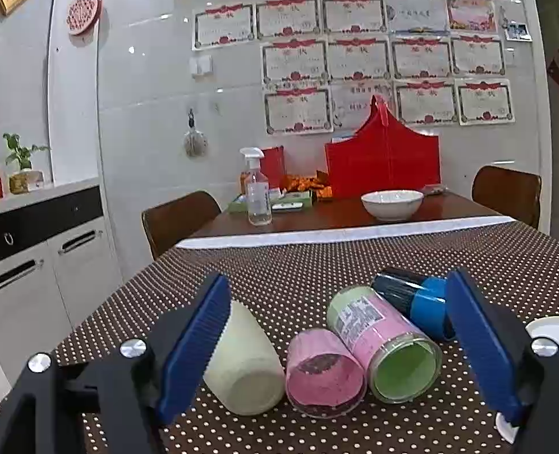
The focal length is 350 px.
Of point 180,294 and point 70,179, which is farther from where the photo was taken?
point 70,179

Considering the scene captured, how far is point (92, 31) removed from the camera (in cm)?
139.3

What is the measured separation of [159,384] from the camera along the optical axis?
0.238ft

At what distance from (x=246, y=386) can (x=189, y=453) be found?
0.081 metres

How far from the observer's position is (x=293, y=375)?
0.269 m

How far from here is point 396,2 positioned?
4.025ft

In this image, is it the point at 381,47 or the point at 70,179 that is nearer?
the point at 381,47

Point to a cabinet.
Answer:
(28, 253)

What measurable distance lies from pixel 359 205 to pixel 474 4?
1099 mm

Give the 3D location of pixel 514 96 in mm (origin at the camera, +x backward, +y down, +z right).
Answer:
(-1251, -574, 1046)

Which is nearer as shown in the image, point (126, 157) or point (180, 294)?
point (180, 294)

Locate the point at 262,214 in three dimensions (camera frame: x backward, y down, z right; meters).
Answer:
(-1.013, -0.036, -0.049)

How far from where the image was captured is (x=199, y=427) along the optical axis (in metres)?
0.274

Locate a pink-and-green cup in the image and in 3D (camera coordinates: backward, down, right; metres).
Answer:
(385,343), at (-0.274, 0.098, 0.085)

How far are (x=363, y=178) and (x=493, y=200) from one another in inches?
19.00

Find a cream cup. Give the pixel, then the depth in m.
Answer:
(242, 360), 0.276 m

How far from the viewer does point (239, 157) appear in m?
1.478

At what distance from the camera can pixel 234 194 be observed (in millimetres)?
1518

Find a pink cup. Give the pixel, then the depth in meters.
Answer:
(324, 374), 0.275 meters

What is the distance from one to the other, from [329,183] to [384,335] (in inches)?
40.53

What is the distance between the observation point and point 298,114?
4.603ft

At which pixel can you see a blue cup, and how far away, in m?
[418,299], 0.358 m
